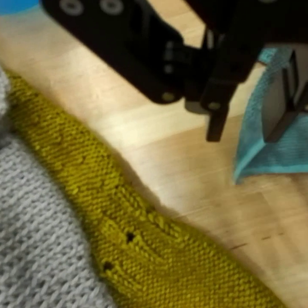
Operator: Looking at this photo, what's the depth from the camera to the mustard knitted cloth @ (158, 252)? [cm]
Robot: Somewhere near 18.2 cm.
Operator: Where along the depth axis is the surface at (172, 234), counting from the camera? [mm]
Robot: The camera is 183 mm from the surface at (172, 234).
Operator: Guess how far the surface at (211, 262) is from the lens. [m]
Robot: That's 0.180 m.
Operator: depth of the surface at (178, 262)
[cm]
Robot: Estimated at 18.1 cm.
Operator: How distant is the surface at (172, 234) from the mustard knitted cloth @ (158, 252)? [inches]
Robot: Around 0.5 in.
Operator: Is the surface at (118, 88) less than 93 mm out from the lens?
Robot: nope
